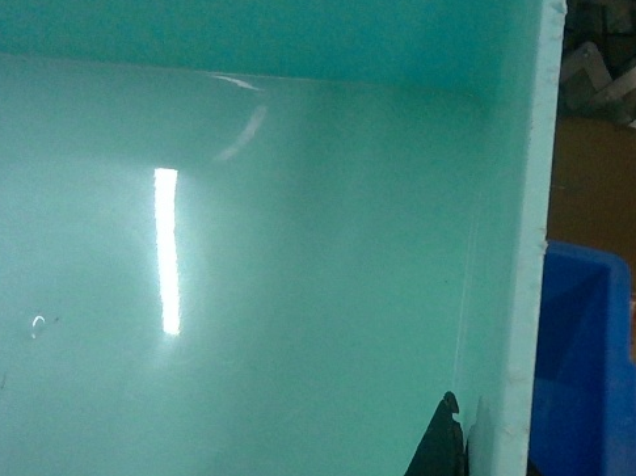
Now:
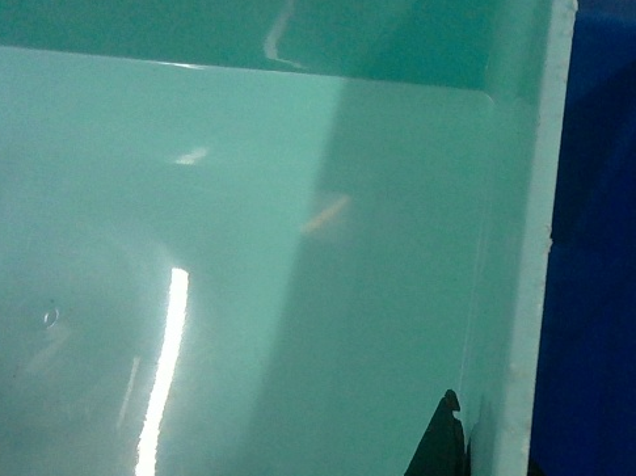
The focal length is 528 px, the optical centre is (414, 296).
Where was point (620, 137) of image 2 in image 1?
[579, 317]
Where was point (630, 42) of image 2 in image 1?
[581, 275]
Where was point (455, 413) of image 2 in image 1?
on the gripper
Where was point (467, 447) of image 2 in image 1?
on the gripper
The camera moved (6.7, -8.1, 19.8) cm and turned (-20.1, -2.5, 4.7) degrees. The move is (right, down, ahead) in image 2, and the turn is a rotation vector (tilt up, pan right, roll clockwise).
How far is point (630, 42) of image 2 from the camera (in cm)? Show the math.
Same point in image 1: (581, 275)
Lens distortion: small
With the camera's turn undone = (581, 275) rotated by (20.1, 2.5, -4.7) degrees = (612, 60)
Parallax in x = 612 - 630 = -18 px
Pixels from centre = 612 - 414 = 198 px
Depth = (focal length * move right - pixels from centre * move ahead) / parallax = (528 * 6.7 - 198 * 19.8) / (-18) = (3537.6 - 3920.4) / (-18) = -382.8 / (-18) = 21.3 cm
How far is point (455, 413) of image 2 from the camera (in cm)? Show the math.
Same point in image 1: it moves with the camera, so can't triangulate
Depth ≈ 9.3 cm
